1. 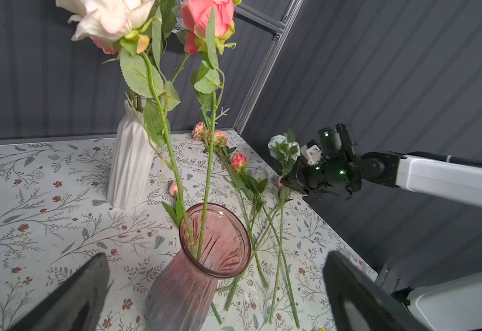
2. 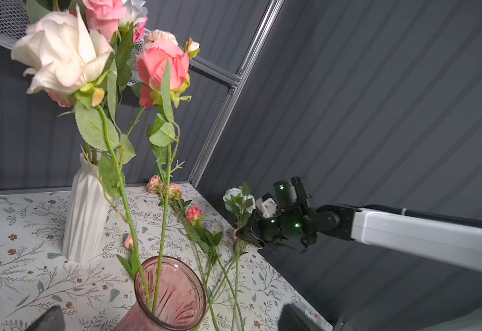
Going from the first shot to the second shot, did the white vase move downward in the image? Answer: yes
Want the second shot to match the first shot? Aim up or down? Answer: down
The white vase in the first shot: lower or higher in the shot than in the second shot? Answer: higher
